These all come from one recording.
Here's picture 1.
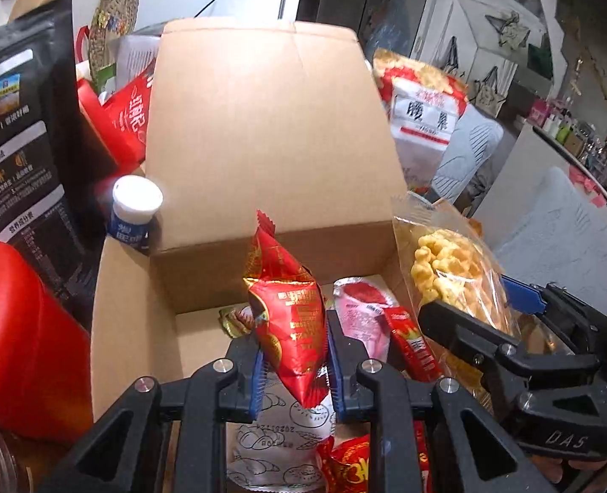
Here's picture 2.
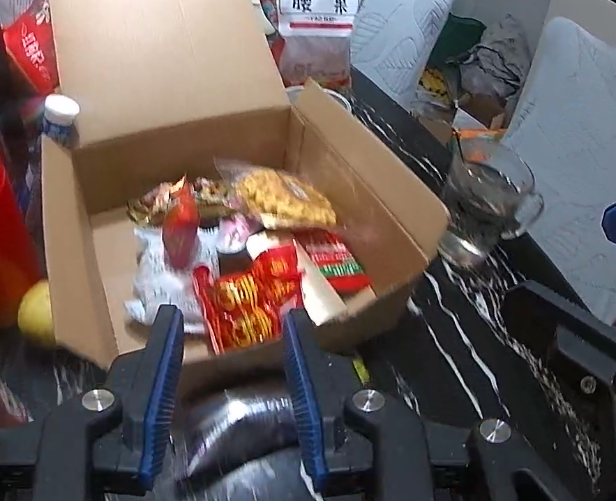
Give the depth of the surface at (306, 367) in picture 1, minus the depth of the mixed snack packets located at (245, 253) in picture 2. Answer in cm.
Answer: -28 centimetres
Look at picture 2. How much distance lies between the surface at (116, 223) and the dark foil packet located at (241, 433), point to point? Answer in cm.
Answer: 26 centimetres
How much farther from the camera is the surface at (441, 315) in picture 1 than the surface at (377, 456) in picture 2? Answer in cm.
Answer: 3 centimetres
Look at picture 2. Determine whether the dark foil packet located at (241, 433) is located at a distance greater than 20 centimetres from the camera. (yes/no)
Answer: Yes
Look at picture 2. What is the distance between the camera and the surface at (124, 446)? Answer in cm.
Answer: 7 centimetres
